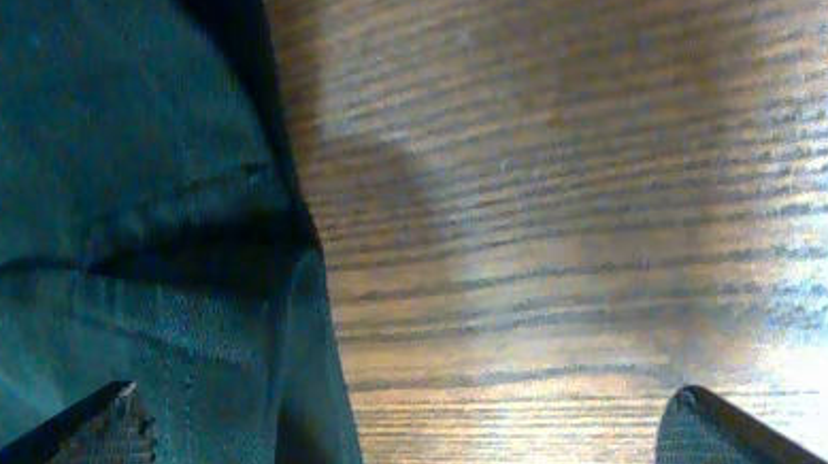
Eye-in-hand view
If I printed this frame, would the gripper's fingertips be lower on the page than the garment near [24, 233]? Yes
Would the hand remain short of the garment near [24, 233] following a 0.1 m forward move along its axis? No
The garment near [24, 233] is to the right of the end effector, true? No
